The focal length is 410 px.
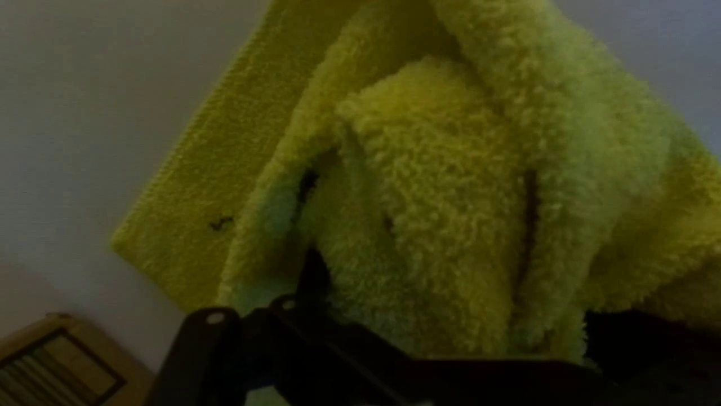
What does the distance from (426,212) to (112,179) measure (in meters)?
0.145

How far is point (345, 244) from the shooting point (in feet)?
0.407

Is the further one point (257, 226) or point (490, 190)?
point (257, 226)

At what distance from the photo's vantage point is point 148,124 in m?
0.168

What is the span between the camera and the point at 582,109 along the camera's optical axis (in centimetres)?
9.8

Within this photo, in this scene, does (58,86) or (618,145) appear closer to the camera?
(618,145)

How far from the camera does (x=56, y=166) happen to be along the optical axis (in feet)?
0.596

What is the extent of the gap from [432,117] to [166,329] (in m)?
0.158

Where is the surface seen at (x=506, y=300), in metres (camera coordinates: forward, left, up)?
(0.106, -0.037, -0.025)

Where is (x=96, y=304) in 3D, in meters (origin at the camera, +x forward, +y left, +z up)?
(0.193, 0.124, -0.046)

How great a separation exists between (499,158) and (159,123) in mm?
135

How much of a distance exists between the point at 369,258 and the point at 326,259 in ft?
0.053

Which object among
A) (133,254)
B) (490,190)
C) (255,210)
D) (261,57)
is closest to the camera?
(490,190)

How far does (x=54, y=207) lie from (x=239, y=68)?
0.110 meters

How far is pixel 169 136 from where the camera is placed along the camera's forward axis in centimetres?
16.7

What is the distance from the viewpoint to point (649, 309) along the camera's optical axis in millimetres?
112

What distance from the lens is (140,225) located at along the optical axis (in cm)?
17.7

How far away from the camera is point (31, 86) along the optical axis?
17.6cm

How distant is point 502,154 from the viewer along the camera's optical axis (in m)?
0.102

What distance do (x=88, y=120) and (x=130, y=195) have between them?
0.116 ft

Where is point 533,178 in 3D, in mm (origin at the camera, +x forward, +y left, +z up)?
(101, -42, 7)

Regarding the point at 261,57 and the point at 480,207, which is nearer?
the point at 480,207

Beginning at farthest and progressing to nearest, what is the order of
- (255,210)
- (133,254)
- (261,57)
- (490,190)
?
(133,254)
(261,57)
(255,210)
(490,190)
